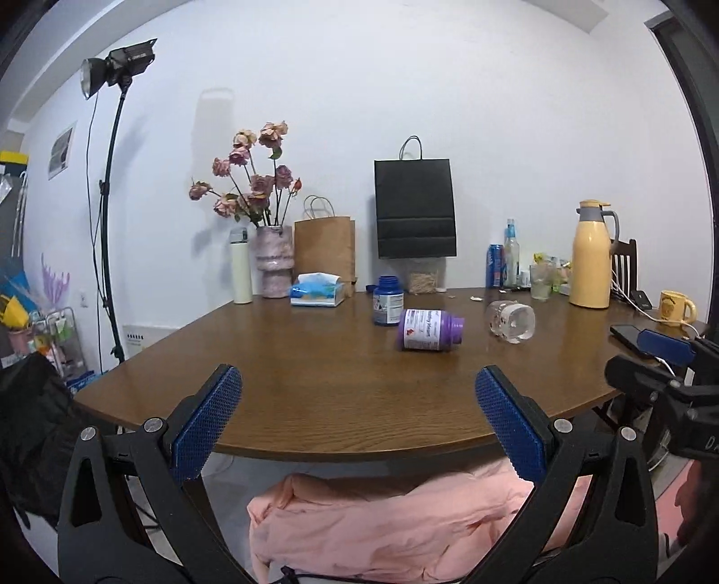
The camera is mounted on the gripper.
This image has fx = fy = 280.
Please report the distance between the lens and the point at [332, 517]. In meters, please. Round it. 0.19 m
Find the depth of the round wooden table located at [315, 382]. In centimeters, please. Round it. 34 cm
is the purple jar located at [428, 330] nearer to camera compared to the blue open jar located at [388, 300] yes
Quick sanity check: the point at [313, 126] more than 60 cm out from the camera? yes
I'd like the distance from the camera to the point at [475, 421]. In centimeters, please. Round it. 24 cm
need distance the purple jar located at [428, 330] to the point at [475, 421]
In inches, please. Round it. 8 in
